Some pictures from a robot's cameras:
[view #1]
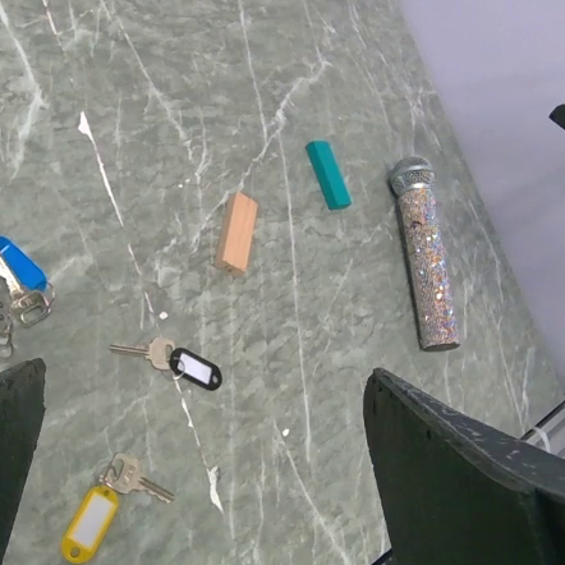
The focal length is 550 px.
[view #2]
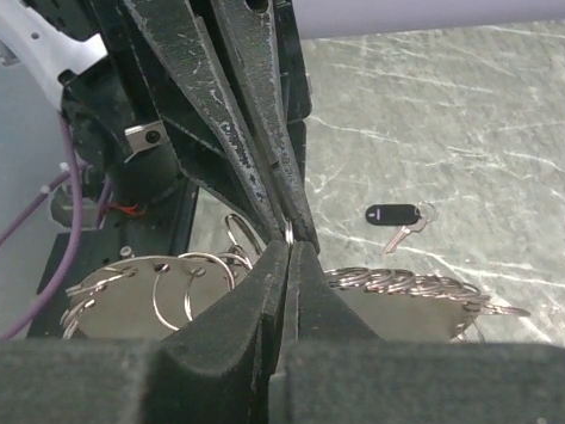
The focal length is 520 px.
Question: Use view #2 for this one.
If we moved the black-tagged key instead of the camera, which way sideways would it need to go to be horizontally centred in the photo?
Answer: Left.

